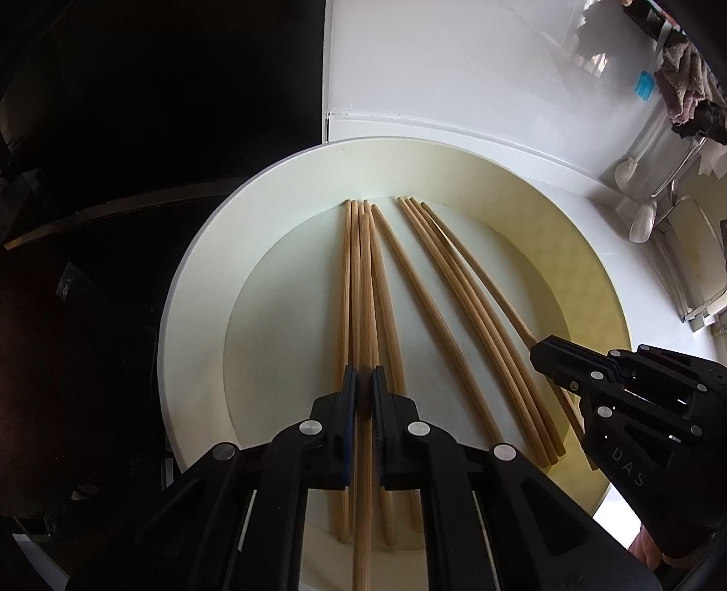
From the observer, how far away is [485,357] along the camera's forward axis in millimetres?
169

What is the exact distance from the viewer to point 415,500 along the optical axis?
126 mm

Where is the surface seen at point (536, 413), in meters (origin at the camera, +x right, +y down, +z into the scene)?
(0.116, 0.073, 0.151)

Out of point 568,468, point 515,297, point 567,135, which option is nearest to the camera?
point 568,468

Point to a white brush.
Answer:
[629, 168]

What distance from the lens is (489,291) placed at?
0.19 metres

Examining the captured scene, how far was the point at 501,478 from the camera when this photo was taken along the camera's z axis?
0.06 meters

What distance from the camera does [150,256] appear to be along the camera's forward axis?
0.683ft

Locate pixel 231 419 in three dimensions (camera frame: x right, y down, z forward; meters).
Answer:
(-0.076, 0.066, 0.139)

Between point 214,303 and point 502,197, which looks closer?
point 214,303

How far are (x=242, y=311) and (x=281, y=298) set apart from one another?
0.090 feet

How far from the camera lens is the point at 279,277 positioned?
7.10 inches

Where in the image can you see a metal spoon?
[643, 218]

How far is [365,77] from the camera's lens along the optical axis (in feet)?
0.73

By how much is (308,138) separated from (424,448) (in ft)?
0.80

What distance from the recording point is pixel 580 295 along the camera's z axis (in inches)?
6.86

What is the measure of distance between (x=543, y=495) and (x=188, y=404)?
138mm

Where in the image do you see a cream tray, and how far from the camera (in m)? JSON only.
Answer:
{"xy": [204, 273], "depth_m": 0.133}

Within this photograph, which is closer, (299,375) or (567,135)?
(299,375)
